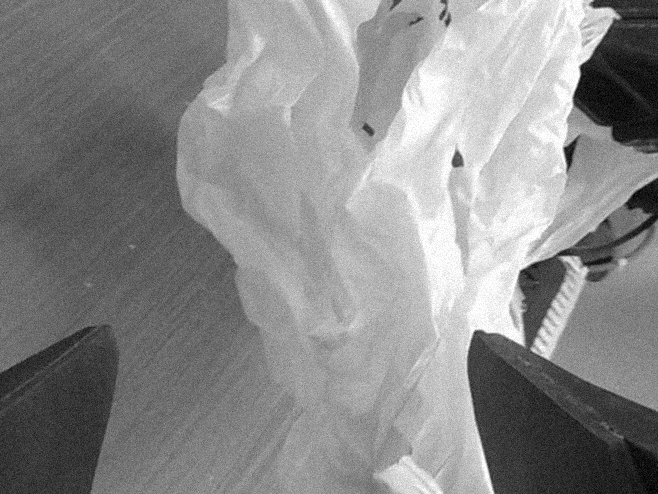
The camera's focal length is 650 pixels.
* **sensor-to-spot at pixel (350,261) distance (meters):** 0.155
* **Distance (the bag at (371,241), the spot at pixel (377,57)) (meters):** 0.054
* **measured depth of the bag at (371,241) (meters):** 0.152
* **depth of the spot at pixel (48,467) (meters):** 0.106
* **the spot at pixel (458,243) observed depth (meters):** 0.162
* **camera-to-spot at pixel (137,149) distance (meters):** 0.390
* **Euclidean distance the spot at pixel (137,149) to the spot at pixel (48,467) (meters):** 0.307
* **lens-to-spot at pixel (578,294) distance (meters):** 0.597
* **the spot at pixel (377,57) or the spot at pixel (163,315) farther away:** spot at pixel (163,315)
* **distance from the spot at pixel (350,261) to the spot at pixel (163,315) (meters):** 0.244
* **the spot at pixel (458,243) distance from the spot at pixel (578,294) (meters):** 0.479
